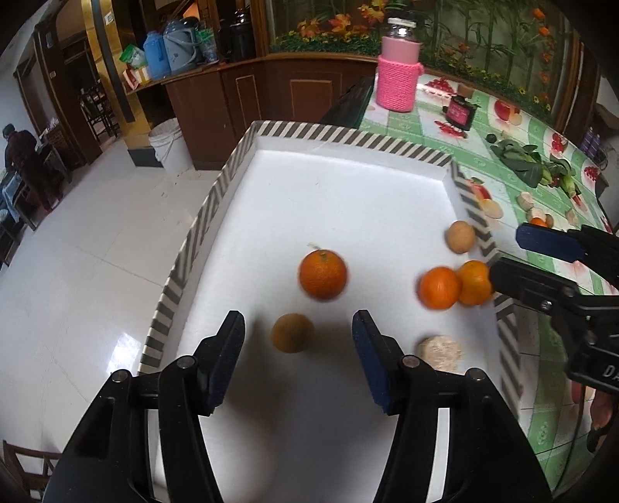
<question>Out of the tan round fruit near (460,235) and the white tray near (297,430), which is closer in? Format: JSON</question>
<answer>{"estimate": "white tray"}</answer>
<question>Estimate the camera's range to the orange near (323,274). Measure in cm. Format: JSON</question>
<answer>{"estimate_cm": 13.5}</answer>
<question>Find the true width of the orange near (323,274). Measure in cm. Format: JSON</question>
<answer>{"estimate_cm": 2.9}</answer>
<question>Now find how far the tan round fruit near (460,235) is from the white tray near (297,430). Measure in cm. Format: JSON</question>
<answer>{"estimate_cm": 18.7}</answer>
